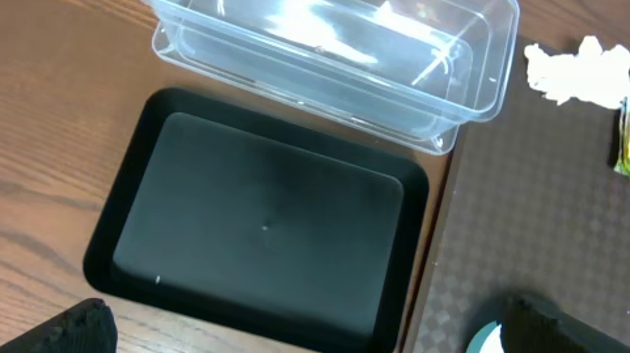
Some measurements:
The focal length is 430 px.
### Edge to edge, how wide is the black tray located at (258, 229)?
19.6 cm.

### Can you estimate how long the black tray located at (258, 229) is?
28.2 cm.

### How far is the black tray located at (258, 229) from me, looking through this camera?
39.9 cm.

